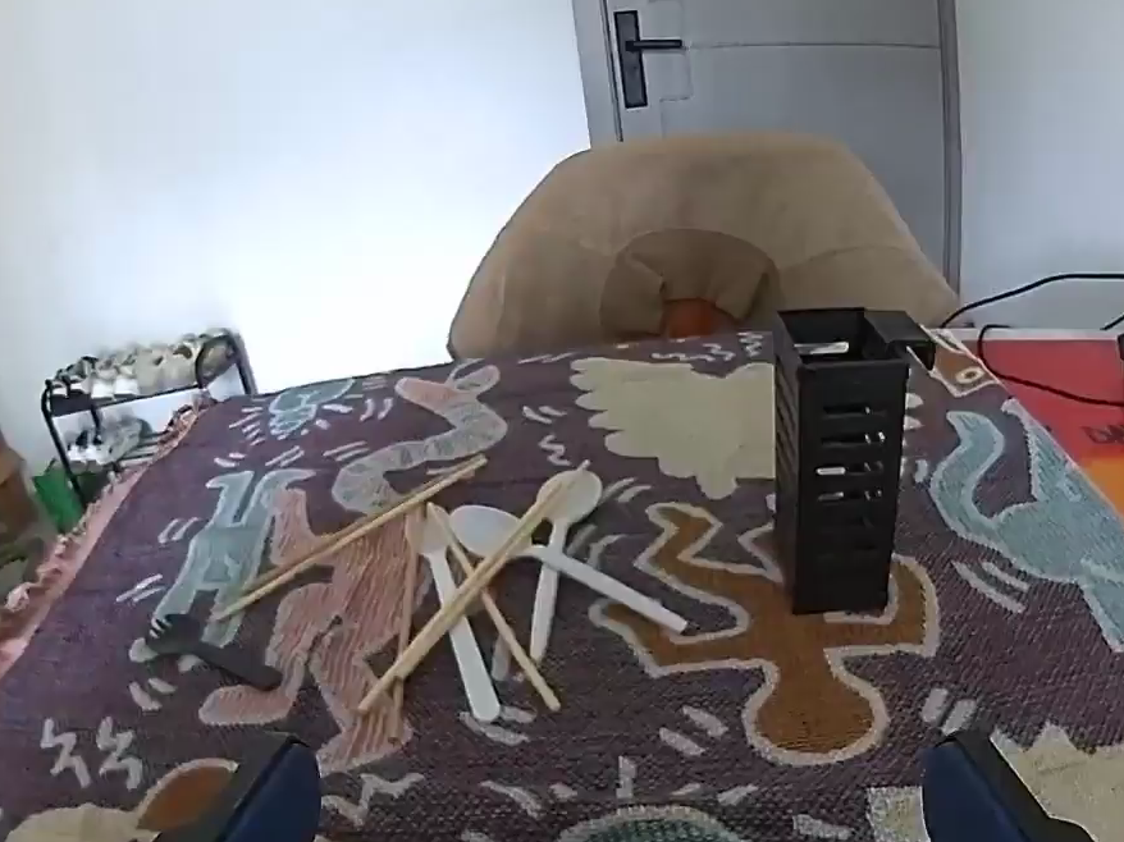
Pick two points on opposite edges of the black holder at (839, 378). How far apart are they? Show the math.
Physical span ≈ 14.3 cm
Opposite edges: (853, 309), (853, 612)
Span in pixels = 612 - 309 = 303 px
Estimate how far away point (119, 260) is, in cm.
180.9
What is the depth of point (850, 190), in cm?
74.9
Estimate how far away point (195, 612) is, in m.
0.413
